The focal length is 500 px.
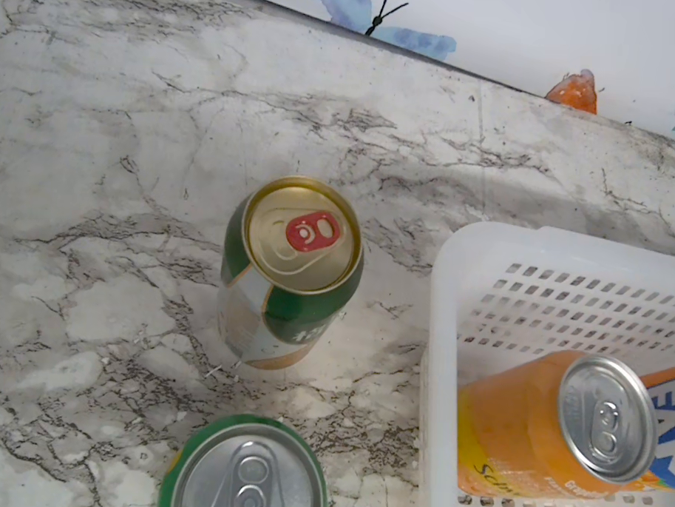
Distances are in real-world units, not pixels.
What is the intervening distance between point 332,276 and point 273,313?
0.030 meters

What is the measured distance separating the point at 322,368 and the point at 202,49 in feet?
0.784

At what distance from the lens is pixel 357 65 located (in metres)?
0.421

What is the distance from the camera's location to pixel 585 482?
0.672ft

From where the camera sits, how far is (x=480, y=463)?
253mm

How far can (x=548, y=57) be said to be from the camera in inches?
17.99

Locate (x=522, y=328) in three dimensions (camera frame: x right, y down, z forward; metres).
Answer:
(0.118, 0.046, 0.314)

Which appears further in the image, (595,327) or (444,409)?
(595,327)

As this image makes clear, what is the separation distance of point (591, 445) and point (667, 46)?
1.221 ft

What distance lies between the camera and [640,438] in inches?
8.50

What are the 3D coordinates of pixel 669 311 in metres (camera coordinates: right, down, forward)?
(0.202, 0.034, 0.300)

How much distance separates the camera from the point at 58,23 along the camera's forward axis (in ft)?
1.182

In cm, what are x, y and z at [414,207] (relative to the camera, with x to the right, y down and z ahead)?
(5.9, -3.0, 38.1)

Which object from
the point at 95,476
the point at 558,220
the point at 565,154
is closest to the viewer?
the point at 95,476

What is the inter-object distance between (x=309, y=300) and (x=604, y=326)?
0.209 meters

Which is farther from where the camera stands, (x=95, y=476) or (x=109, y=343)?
(x=109, y=343)

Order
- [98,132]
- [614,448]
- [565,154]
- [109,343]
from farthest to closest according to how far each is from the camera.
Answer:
[565,154]
[98,132]
[109,343]
[614,448]

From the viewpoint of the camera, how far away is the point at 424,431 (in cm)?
22.6

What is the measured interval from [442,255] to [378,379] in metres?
0.110

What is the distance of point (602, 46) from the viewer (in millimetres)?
444

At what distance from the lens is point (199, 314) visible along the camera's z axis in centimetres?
30.6

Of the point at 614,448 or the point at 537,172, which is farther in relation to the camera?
the point at 537,172

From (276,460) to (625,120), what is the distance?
48.6 cm
